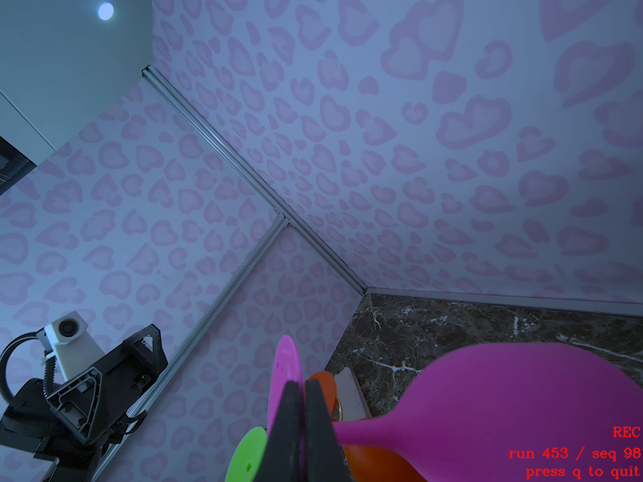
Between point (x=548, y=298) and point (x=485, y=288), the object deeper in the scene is point (x=485, y=288).
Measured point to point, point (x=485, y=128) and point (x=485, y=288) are 38.4 cm apart.
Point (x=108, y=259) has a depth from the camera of 66.3 cm.
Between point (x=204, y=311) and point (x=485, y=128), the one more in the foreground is point (x=485, y=128).
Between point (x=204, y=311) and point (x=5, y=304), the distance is 43.7 cm.
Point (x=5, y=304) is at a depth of 55.7 cm.
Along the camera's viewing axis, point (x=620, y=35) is 28.3 cm out.
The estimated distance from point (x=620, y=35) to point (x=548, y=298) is 43.4 cm.
